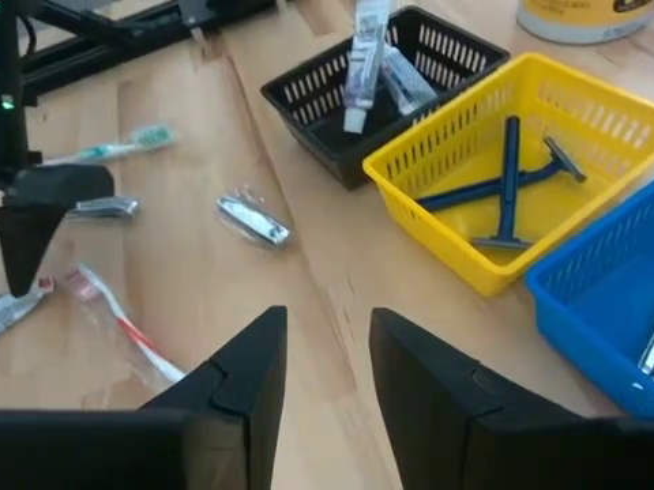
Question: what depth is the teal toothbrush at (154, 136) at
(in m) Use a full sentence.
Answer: In camera coordinates, the teal toothbrush at (154, 136) has a depth of 0.416 m.

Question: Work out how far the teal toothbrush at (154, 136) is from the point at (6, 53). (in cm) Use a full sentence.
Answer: In the real scene, the teal toothbrush at (154, 136) and the point at (6, 53) are separated by 15.7 cm, point to point.

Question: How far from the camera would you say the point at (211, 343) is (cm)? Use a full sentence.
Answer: Along the camera's viewing axis, the point at (211, 343) is 29.0 cm out.

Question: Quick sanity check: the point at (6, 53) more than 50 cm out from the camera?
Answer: nope

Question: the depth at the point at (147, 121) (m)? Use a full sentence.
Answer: In camera coordinates, the point at (147, 121) has a depth of 0.445 m.

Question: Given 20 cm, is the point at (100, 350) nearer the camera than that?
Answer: nope

